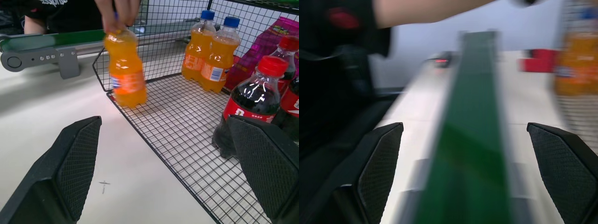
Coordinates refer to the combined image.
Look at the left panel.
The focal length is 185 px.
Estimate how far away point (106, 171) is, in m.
0.249
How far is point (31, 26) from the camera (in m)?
0.811
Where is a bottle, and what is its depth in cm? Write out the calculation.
Location: (126, 74)
Edges: (119, 30), (132, 107)
Size in pixels = sqrt((132 - 119)^2 + (107 - 30)^2) = 78 px
Real size: about 13.4 cm
Distance from the camera = focal length * real size / size in pixels = 185 * 13.4 / 78 = 31.8 cm
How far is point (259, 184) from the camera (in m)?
0.074
